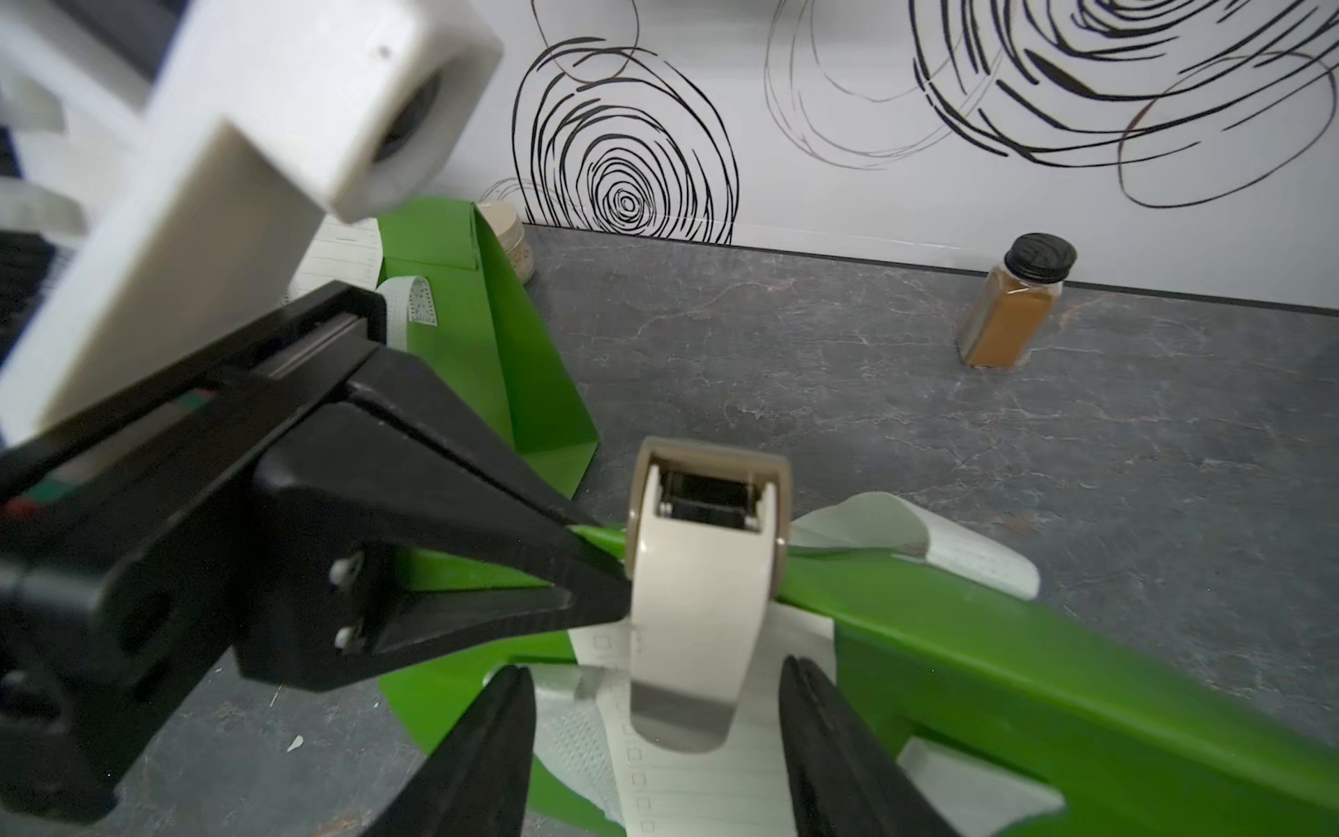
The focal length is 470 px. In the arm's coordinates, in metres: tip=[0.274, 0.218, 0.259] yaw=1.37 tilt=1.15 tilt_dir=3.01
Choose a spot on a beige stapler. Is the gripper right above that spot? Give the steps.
Beige stapler: at (699, 615)
Where the gripper would land: (659, 683)
Offset right in the picture ~ 0.010 m
Offset up in the picture ~ 0.008 m
Picture right, in the arm's axes = (cos(yaw), sin(yaw)) = (cos(1.37), sin(1.37)) = (0.199, 0.980)
Picture up, in the arm's axes = (-sin(yaw), cos(yaw)) = (-0.980, 0.199)
Move = offset right * picture right + offset up * picture up = 0.010 * (0.199, 0.980) + 0.008 * (-0.980, 0.199) = (-0.006, 0.011) m
Goal = tip + move = (0.274, 0.218) + (-0.006, 0.011) = (0.268, 0.229) m
Distance to move = sqrt((-0.006)**2 + 0.011**2) = 0.013 m
Lined up (within 0.02 m)? 0.013 < 0.02, so yes
